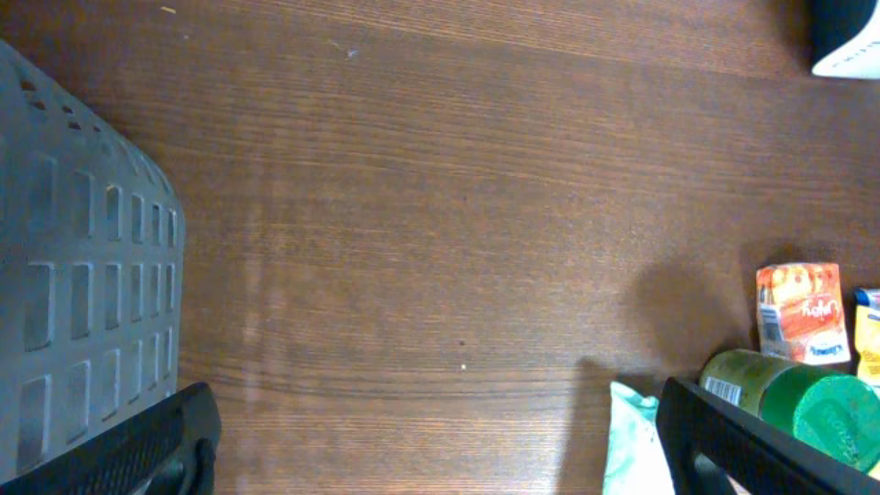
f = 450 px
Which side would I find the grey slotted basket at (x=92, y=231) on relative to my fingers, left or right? left
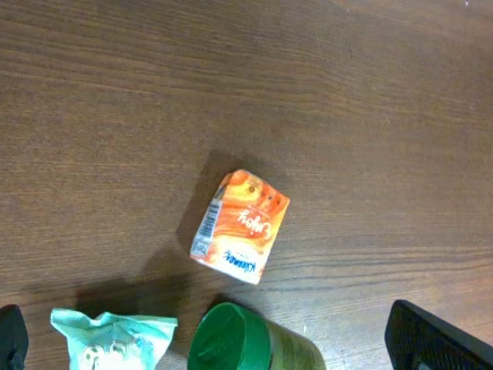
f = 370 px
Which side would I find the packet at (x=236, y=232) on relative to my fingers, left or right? right
